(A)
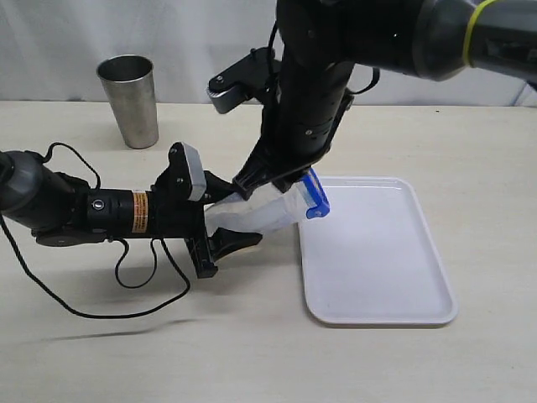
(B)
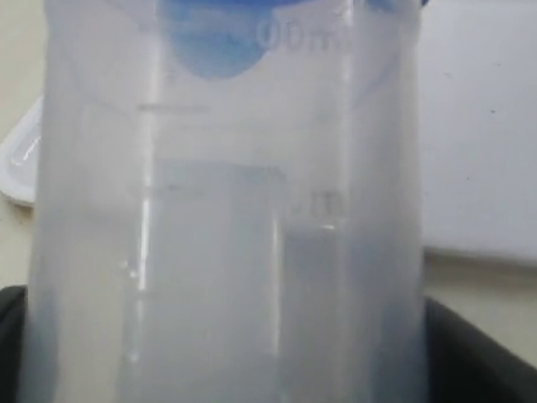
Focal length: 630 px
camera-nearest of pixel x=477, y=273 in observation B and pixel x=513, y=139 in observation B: pixel x=477, y=273 in observation B
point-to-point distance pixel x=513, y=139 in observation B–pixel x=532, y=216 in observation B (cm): 4.0
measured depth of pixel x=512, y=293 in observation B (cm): 19.4
